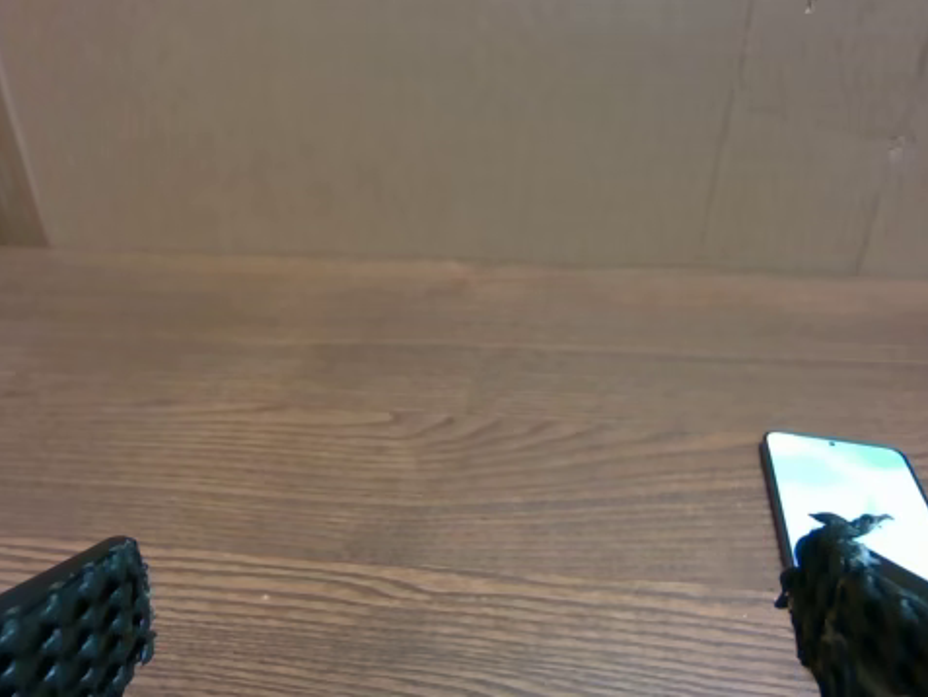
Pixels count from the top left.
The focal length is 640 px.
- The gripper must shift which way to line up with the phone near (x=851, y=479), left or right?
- Right
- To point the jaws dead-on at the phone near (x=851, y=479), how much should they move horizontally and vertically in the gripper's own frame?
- 21.6 cm to the right and 14.1 cm down
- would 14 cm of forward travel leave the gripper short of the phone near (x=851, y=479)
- Yes
